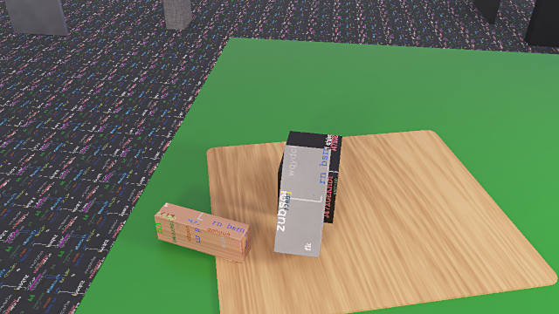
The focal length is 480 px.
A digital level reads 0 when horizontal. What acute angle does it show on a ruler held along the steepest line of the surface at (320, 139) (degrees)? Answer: 0
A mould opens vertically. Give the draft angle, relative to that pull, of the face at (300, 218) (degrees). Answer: 33
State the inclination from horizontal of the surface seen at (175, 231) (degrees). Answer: 90
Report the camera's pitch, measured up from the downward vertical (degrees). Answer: 56
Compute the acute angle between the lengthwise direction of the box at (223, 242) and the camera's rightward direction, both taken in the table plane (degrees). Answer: 21
